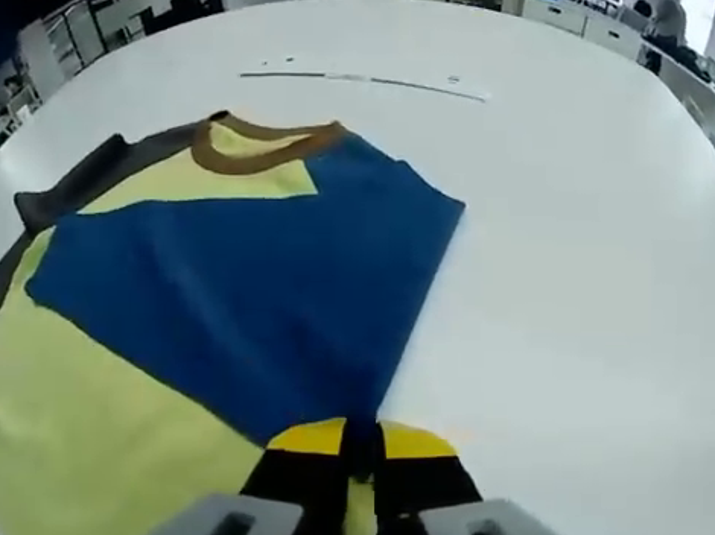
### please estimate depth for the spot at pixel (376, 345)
I'd estimate 13.4cm.

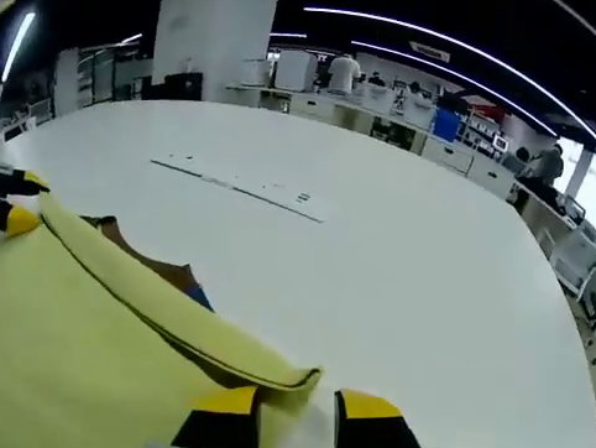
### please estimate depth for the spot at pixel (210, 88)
I'd estimate 232.2cm.

